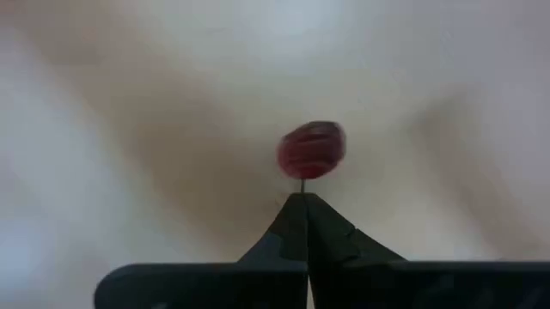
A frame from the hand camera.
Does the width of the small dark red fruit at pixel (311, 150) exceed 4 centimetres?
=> no
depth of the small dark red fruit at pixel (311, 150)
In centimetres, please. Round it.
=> 11
